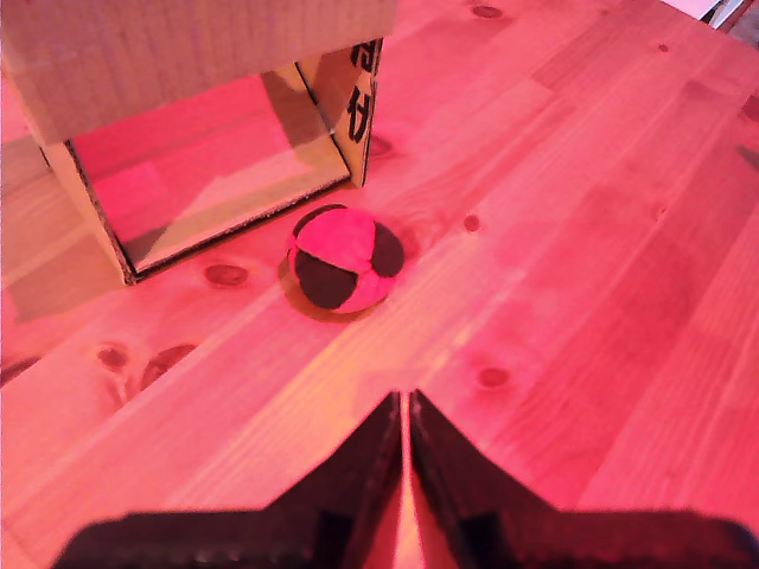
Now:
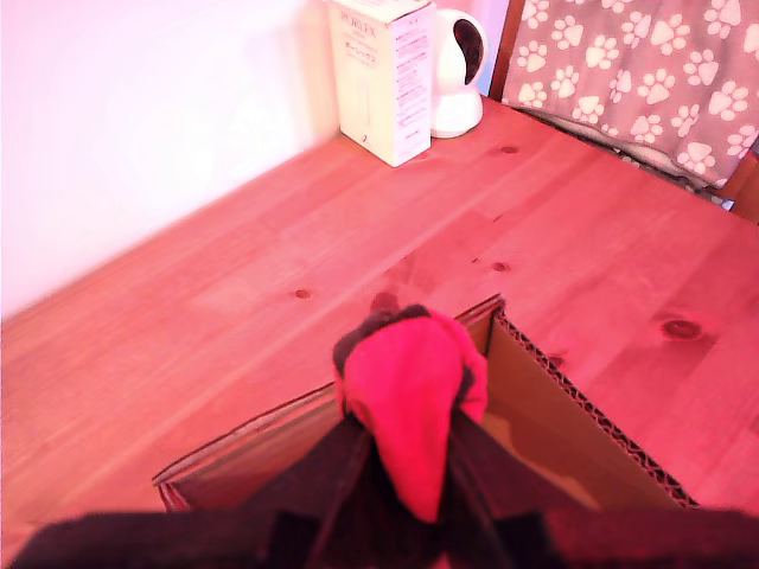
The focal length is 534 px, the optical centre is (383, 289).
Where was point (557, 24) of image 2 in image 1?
out of view
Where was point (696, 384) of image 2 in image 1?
[493, 46]
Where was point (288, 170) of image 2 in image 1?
out of view
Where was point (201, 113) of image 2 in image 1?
out of view
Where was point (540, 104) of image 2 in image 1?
out of view
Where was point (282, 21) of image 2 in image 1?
out of view
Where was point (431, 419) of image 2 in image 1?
moved
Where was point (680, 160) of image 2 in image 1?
out of view
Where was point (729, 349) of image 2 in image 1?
[526, 25]
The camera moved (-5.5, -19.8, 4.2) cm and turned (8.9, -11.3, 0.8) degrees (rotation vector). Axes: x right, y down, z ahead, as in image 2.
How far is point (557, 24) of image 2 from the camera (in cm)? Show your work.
Same point in image 1: out of view, so can't triangulate
Estimated depth ≈ 51.5 cm
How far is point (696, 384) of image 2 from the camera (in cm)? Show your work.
Same point in image 1: (493, 46)
Lens distortion: small
With the camera's turn undone = (493, 46) rotated by (-8.9, 11.3, -0.8) degrees = (596, 127)
Shift in y = 127 - 384 = -257 px
Pixels from centre = 127 - 289 = -162 px
Depth = (focal length * move down - pixels from centre * move ahead) / shift = (534 * (-19.8) - (-162) * 4.2) / (-257) = (-10573.2 - (-680.4)) / (-257) = -9892.8 / (-257) = 38.5 cm
